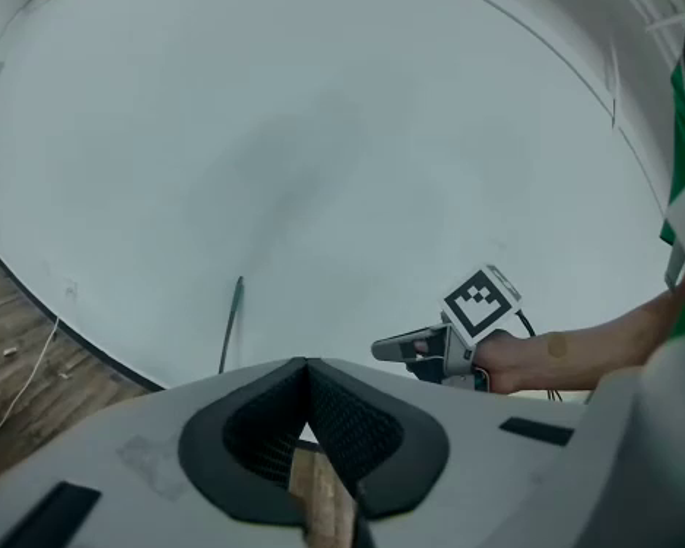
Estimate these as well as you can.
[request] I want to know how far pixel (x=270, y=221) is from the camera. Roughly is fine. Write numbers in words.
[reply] Twenty-four inches.
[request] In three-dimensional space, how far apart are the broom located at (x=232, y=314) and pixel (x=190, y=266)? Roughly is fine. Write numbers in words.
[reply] Nine inches.
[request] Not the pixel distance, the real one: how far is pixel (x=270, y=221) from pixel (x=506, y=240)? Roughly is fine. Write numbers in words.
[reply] Thirty-two inches.
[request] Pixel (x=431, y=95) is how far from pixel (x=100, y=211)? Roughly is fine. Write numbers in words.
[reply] Forty-nine inches.
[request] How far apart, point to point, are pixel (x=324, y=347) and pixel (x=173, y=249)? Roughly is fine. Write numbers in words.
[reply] Twenty-five inches.
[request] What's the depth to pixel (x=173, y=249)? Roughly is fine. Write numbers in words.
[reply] Twenty-four inches.
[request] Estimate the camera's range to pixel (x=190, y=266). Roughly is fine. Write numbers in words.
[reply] Twenty-five inches.
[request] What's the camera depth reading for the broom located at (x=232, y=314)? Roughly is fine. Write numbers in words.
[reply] Twenty-six inches.
